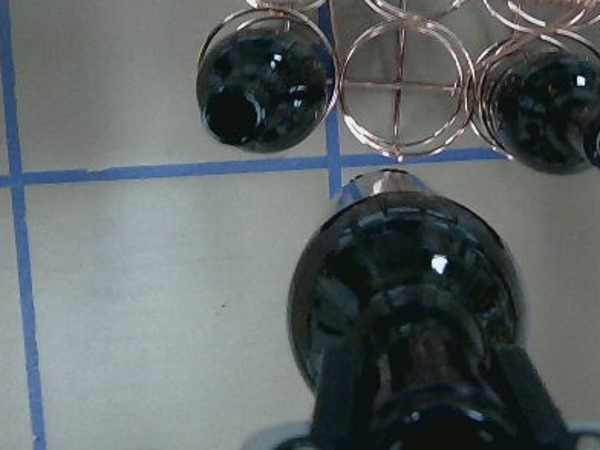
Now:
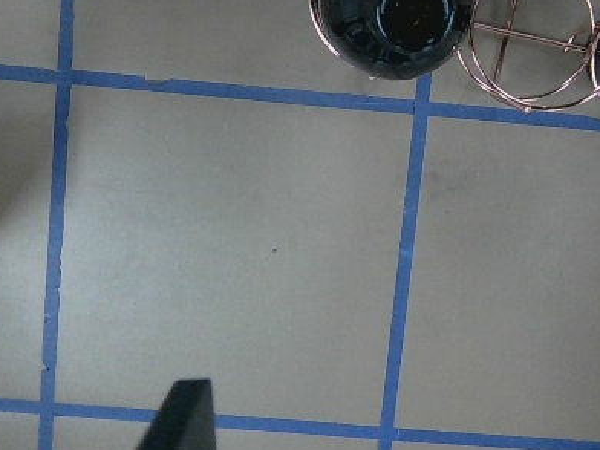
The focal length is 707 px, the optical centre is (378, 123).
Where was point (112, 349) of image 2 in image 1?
[92, 414]
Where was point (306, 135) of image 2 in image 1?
[236, 200]
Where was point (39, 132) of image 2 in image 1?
[1, 230]
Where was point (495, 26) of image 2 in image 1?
[385, 82]
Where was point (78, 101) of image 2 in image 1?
[32, 199]
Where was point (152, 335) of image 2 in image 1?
[126, 397]
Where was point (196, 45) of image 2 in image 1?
[128, 135]
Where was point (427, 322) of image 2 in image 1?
hidden
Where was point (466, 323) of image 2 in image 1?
hidden
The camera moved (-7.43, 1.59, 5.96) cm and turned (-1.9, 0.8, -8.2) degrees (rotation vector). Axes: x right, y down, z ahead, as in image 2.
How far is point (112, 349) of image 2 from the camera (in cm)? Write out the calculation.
Match in image 1: (92, 414)
Lens distortion: small
Without the rotation = (92, 414) rotated by (1.9, -0.8, 8.2) degrees = (47, 345)
Shift in x = 47 - 112 = -65 px
Pixels from centre = 47 - 378 = -331 px
Depth = (focal length · move right - pixels from centre · move ahead) / shift = (707 · (-7.43) - (-331) · 5.96) / (-65) = (-5253.01 - (-1972.76)) / (-65) = -3280.25 / (-65) = 50.5 cm
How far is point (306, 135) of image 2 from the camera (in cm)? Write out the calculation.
Match in image 1: (236, 200)
Lens distortion: small
Without the rotation = (236, 200) rotated by (1.9, -0.8, 8.2) degrees = (218, 155)
Shift in x = 218 - 306 = -88 px
Pixels from centre = 218 - 378 = -160 px
Depth = (focal length · move right - pixels from centre · move ahead) / shift = (707 · (-7.43) - (-160) · 5.96) / (-88) = (-5253.01 - (-953.6)) / (-88) = -4299.41 / (-88) = 48.9 cm
